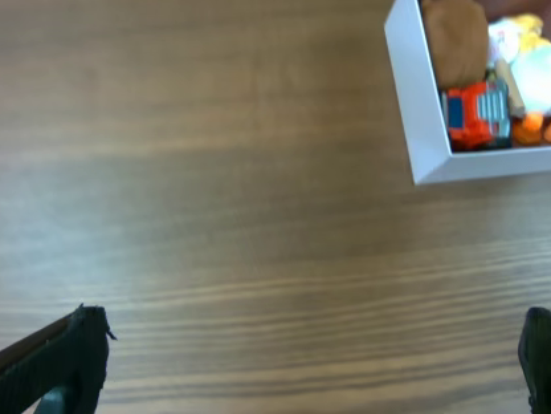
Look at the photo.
To reach the brown plush at <453, 13>, the hand has to go right.
In the wrist view, the vertical jog that puts the tool tip in line with the brown plush at <453, 13> is 32 millimeters up.
The estimated depth of the brown plush at <453, 13> from the camera is 404 millimeters.
